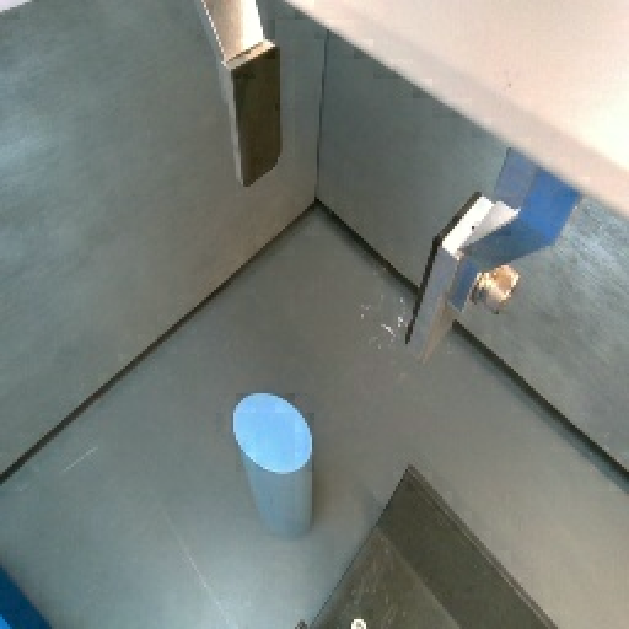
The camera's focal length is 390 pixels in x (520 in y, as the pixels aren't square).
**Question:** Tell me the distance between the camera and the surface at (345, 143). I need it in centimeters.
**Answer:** around 37.7 centimeters

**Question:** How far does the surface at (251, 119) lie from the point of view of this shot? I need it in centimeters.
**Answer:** around 12.7 centimeters

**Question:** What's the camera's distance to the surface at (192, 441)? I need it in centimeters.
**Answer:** around 29.6 centimeters

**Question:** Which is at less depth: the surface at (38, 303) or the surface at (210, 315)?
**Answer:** the surface at (38, 303)

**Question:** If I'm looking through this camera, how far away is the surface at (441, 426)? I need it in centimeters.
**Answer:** around 30.1 centimeters

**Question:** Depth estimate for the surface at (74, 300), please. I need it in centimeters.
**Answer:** around 29.7 centimeters

